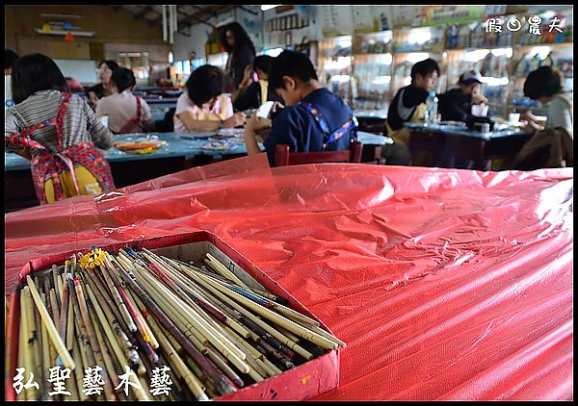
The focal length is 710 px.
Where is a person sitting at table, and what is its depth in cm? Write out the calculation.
Location: (56, 133)
Edges: (21, 58), (89, 194)
Span in pixels = sqrt((89 - 21)**2 + (194 - 58)**2) = 152 px
Real span ~ 80.4 cm
Depth = focal length * real span / span in pixels = 710 * 80.4 / 152 = 375.6 cm
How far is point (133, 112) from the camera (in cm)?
552.7
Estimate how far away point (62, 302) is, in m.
1.865
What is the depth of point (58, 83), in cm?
372.2
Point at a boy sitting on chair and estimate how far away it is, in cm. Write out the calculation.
Location: (302, 112)
Edges: (272, 63), (327, 150)
Span in pixels = sqrt((327 - 272)**2 + (150 - 63)**2) = 103 px
Real span ~ 54.1 cm
Depth = focal length * real span / span in pixels = 710 * 54.1 / 103 = 372.9 cm
